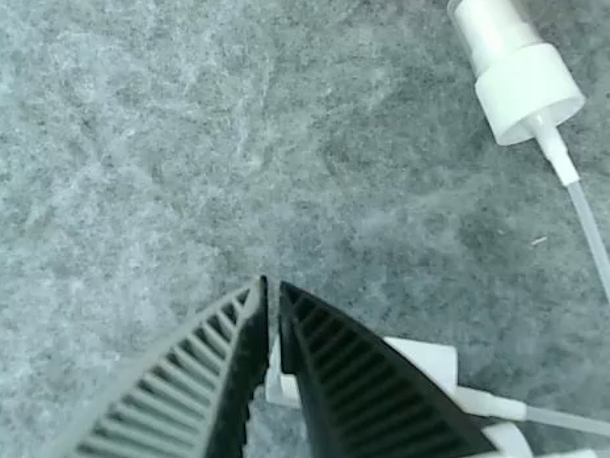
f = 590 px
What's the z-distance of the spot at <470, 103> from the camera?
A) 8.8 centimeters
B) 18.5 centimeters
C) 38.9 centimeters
B
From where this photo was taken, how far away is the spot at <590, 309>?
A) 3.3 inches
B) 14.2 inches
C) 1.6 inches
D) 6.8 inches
D
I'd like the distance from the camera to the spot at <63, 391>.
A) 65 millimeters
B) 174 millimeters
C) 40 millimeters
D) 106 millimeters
B
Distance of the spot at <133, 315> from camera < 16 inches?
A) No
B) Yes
B
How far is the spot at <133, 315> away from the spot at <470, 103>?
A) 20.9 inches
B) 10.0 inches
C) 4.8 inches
C
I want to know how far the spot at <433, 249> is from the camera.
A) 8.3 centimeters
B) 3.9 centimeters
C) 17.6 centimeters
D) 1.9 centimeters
C
